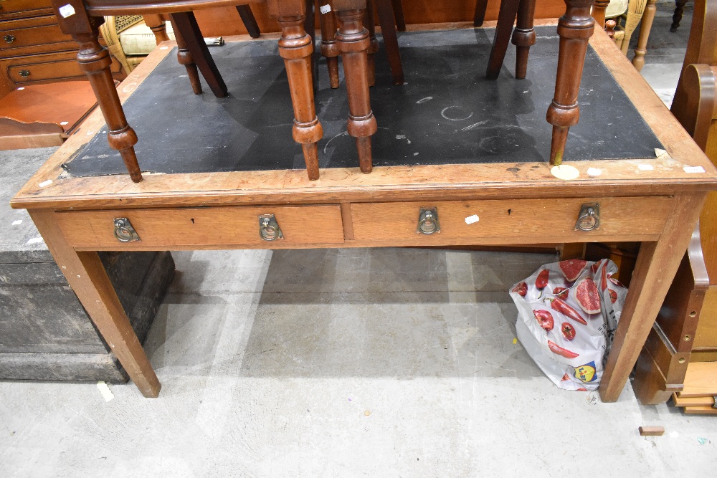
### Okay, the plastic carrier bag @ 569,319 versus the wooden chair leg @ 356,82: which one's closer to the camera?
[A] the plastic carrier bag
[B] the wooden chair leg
[B] the wooden chair leg

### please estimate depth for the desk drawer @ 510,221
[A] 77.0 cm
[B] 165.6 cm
[B] 165.6 cm

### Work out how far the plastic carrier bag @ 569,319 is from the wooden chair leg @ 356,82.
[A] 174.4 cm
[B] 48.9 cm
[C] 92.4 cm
[C] 92.4 cm

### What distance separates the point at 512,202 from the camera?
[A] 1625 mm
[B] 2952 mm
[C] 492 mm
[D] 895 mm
[A] 1625 mm

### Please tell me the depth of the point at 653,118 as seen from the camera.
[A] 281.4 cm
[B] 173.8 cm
[B] 173.8 cm

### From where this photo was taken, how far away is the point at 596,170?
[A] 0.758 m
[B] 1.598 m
[B] 1.598 m

